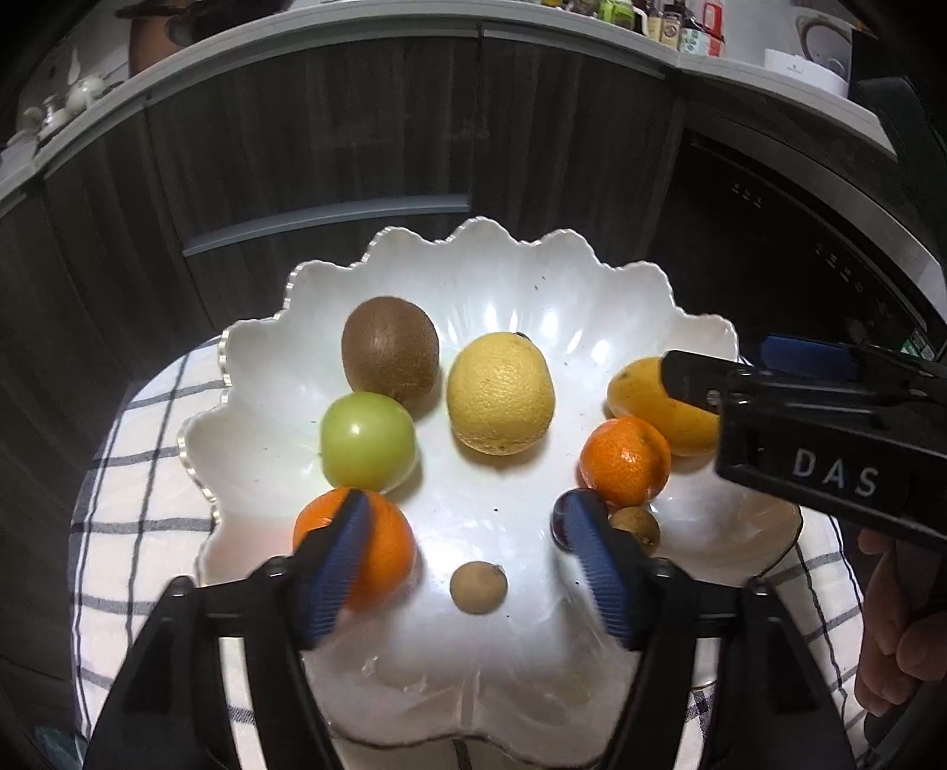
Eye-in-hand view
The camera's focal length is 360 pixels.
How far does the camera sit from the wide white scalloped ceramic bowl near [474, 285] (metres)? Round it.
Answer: About 0.24 metres from the camera.
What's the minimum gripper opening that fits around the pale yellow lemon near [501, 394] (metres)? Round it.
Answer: 0.05 metres or so.
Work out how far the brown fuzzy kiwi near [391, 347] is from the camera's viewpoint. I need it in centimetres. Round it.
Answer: 17 centimetres or so.
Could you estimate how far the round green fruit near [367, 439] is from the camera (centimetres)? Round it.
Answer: 14 centimetres.
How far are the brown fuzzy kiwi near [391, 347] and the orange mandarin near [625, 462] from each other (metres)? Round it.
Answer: Estimated: 0.12 metres.
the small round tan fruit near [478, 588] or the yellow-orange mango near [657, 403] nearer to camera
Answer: That's the small round tan fruit.
